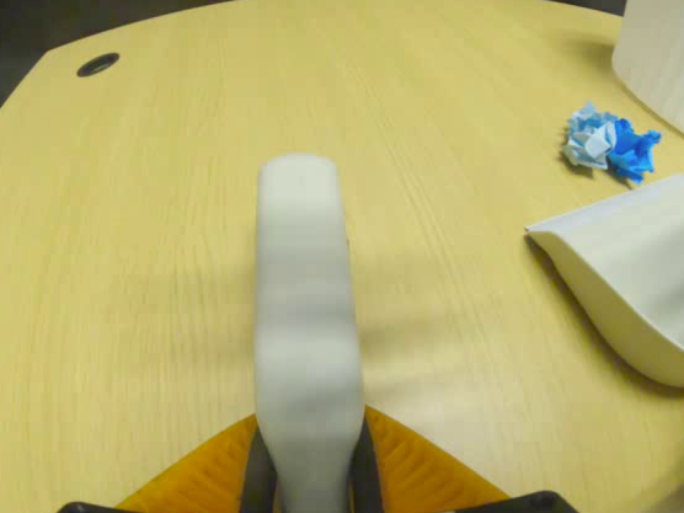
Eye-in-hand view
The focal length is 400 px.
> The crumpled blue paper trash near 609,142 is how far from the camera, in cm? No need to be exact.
22cm
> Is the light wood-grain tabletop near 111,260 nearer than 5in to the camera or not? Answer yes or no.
no
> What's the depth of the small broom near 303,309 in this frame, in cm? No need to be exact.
13cm
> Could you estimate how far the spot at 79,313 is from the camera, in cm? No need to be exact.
18cm
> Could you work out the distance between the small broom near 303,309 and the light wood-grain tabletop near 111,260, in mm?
147mm
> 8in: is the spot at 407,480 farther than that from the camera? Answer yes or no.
no
